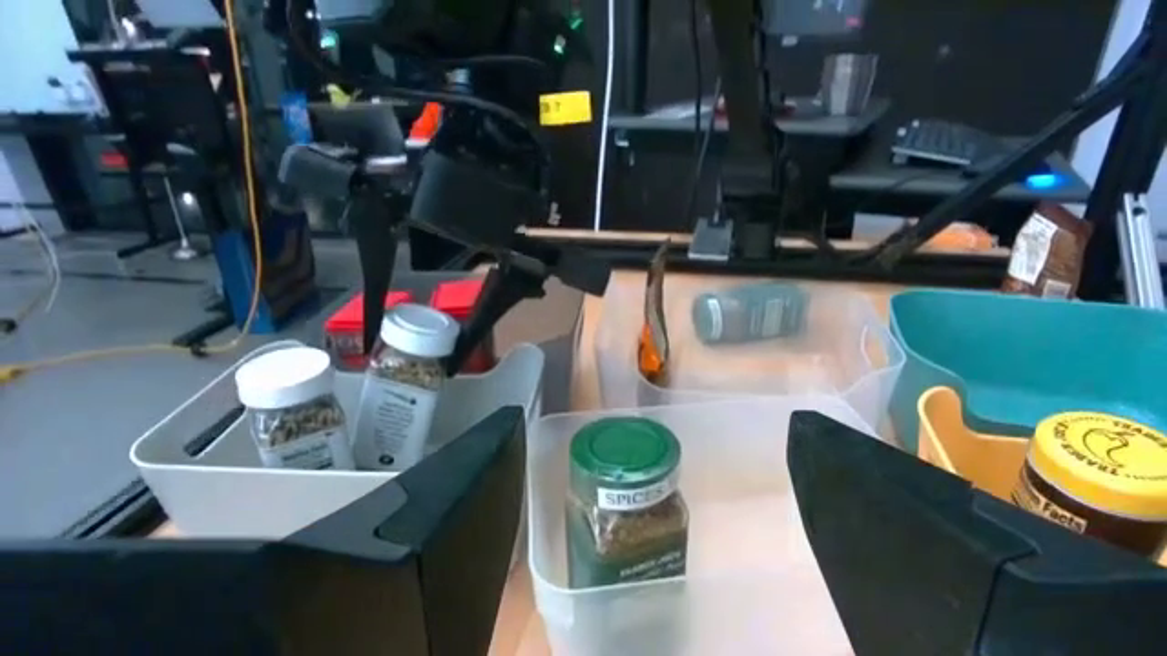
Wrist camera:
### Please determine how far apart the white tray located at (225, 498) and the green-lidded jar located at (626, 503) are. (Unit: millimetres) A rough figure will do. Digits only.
198

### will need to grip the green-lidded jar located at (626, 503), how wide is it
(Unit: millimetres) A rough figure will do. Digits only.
47

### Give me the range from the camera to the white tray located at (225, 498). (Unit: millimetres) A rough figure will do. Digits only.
280

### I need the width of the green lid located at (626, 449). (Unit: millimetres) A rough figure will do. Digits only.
43

